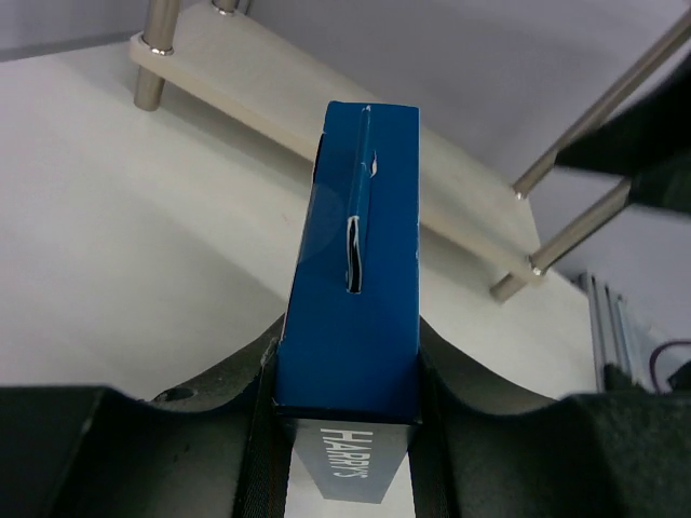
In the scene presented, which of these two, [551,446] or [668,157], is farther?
[668,157]

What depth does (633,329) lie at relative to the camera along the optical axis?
0.676m

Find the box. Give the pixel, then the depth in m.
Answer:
[357,247], 0.111 m

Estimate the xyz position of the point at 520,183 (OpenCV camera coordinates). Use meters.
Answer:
(0.241, -0.109, 0.600)

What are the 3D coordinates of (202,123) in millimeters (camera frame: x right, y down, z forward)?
(-162, -149, 458)

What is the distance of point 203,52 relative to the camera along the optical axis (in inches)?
16.89

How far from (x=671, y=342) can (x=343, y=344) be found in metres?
0.838

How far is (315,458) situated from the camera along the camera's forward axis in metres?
0.130

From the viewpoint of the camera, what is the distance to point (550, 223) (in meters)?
0.706

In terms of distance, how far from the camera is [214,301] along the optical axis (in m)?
0.330

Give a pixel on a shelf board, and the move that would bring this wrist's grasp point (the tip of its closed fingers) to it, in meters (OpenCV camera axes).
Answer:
[248, 76], offset (-0.107, -0.213, 0.294)

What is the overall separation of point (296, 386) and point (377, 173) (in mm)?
71

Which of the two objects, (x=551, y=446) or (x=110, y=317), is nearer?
(x=551, y=446)

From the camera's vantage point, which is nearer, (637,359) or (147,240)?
(147,240)

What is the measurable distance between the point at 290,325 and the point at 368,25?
0.648m

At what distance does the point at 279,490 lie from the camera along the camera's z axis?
9.7 centimetres

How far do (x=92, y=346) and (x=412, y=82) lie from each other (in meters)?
0.576

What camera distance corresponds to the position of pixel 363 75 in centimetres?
67.4

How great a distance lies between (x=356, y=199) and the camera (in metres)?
0.117
